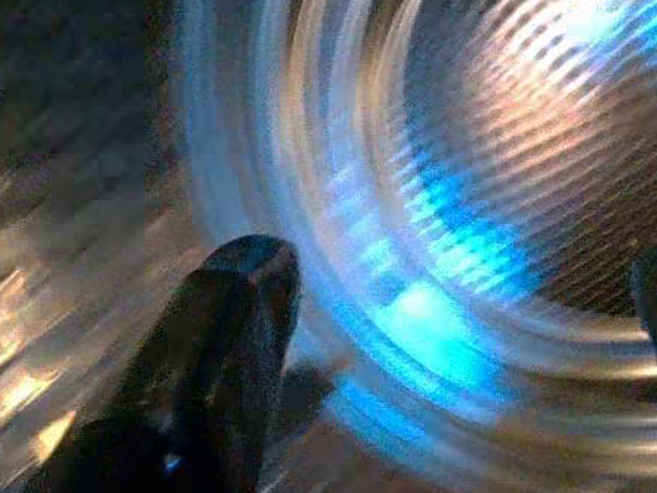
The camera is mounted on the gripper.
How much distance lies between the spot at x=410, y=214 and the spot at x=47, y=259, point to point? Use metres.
~0.261 m
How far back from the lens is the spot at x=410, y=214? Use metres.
~0.471 m
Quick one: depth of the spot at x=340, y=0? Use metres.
~0.438 m
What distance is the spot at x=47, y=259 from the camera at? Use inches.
~12.9 in
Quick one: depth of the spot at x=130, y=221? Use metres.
~0.376 m
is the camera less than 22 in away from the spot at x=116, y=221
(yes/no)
Yes
